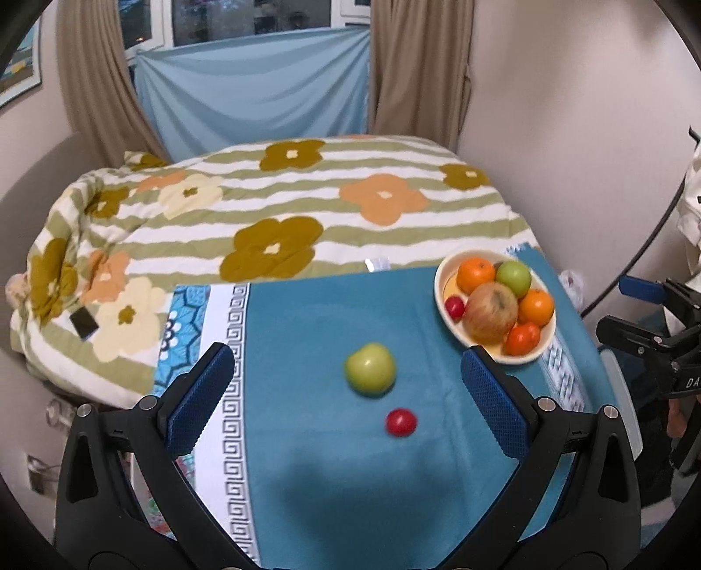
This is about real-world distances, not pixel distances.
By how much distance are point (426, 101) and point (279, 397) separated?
156.7 centimetres

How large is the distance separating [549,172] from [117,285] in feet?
5.109

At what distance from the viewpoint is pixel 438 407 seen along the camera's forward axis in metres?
0.268

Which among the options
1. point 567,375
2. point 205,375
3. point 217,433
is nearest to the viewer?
point 205,375

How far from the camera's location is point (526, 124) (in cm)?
82.4

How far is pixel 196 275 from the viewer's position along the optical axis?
0.638m

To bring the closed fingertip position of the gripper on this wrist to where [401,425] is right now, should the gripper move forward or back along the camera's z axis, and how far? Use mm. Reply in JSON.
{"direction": "forward", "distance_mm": 105}

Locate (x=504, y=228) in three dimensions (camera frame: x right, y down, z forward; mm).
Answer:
(505, -130, 759)

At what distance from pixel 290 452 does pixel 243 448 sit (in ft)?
0.172

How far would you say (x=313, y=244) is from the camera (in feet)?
2.322

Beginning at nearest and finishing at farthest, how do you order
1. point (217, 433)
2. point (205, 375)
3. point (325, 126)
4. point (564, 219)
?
point (205, 375) → point (217, 433) → point (564, 219) → point (325, 126)

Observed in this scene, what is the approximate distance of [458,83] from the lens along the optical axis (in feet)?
3.565

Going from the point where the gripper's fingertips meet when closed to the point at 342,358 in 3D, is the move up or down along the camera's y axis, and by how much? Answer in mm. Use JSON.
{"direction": "down", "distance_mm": 72}

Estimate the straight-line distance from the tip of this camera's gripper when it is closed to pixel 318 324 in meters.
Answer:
0.221

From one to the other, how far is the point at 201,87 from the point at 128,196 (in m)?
0.718

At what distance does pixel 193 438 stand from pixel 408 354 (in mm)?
287

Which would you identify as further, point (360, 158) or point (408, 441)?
point (360, 158)

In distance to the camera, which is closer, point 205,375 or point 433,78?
point 205,375

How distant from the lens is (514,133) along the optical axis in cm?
91.5

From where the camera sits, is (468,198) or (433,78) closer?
(468,198)

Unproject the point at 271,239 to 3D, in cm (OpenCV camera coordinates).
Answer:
(-21.2, -8.2, 72.3)

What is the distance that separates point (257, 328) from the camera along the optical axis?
0.335 metres

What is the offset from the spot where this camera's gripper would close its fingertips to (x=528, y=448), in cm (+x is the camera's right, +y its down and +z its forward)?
(5.2, 1.6, -8.0)

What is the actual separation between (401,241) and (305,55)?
1.151m

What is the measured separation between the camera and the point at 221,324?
333 mm

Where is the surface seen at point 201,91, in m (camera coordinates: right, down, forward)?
(-0.787, -0.951, 1.052)

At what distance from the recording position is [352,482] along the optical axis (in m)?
0.212
